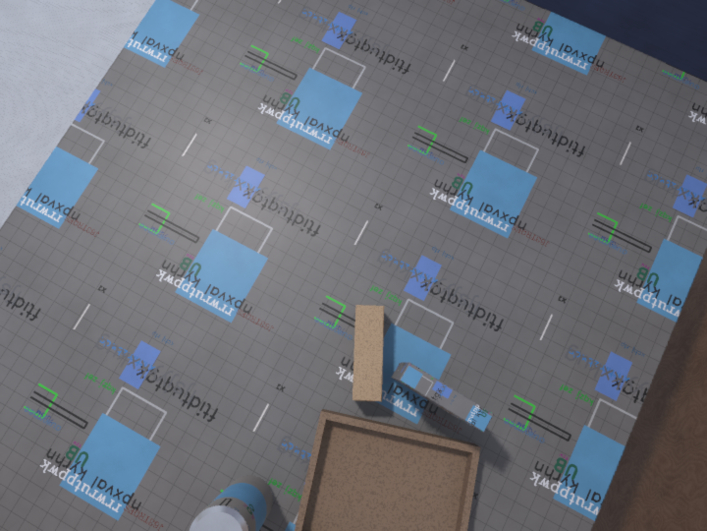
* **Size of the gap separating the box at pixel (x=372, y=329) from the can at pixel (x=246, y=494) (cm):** 13
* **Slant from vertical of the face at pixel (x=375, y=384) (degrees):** 90
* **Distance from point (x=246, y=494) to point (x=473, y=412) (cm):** 23
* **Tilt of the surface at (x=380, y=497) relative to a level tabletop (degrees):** 0
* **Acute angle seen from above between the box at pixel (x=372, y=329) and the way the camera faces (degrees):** 4
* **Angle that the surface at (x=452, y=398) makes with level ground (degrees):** 0
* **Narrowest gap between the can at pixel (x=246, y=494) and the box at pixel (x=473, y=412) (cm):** 18
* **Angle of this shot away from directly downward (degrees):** 11
